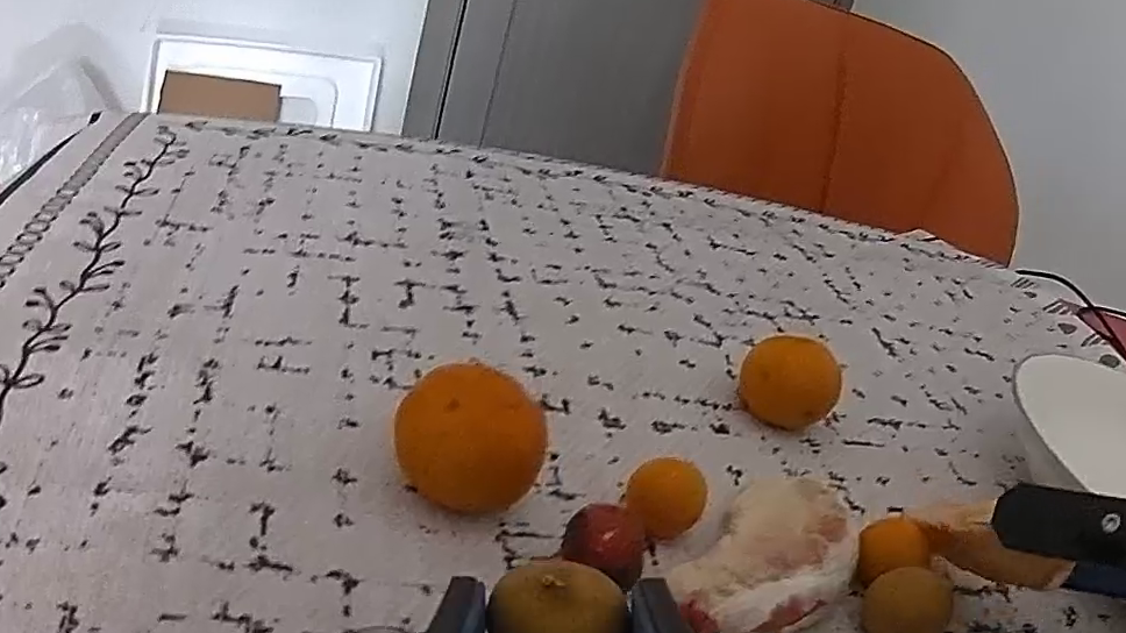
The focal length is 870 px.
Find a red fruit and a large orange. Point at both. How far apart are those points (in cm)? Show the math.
Red fruit: pixel (604, 542), depth ≈ 21.4 cm
Large orange: pixel (470, 438), depth ≈ 22.6 cm
Gap in the image plane ≈ 4.3 cm
Depth gap = 22.6 - 21.4 = 1.2 cm
Total distance = sqrt(gap in the image plane^2 + depth gap^2) = sqrt(4.3^2 + 1.2^2) = 4.5 cm
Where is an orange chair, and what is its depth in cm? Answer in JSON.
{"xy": [839, 130], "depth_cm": 87.5}
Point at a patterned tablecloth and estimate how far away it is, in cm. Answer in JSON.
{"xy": [165, 338], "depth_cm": 26.8}
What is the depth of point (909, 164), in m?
0.891
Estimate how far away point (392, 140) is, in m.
0.508
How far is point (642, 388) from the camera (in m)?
0.319
